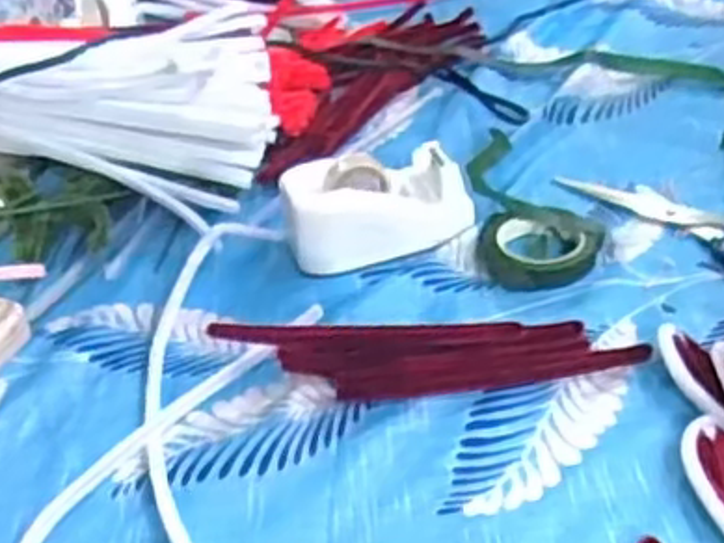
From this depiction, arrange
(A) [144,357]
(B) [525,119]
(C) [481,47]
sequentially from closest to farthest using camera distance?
(A) [144,357] < (B) [525,119] < (C) [481,47]

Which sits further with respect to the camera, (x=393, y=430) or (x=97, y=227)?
(x=97, y=227)

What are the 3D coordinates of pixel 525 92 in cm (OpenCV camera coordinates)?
(11.2, -12.2, 72.0)

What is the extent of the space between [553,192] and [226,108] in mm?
195

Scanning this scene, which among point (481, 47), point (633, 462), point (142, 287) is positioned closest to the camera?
point (633, 462)

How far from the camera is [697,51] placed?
755mm

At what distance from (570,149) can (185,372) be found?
28.6 centimetres

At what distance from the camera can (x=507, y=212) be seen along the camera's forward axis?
589 mm

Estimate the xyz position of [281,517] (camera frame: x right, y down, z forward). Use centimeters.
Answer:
(-3.3, 10.3, 43.2)

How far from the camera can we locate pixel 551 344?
0.50 m

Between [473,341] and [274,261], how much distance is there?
0.14 metres

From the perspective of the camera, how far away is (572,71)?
74.1 centimetres

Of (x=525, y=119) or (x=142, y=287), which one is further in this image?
(x=525, y=119)

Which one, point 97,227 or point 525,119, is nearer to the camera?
point 97,227

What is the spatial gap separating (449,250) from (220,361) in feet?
0.46

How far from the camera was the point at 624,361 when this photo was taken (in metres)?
0.49

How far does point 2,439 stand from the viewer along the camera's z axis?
488mm

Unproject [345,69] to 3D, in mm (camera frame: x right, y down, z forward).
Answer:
(-11, -139, 742)

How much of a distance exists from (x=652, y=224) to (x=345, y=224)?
0.17 meters

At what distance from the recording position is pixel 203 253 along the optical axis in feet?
1.92

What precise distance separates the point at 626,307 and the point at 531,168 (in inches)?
5.58

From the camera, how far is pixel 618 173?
63.2 cm

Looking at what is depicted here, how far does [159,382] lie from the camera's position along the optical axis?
0.51 meters
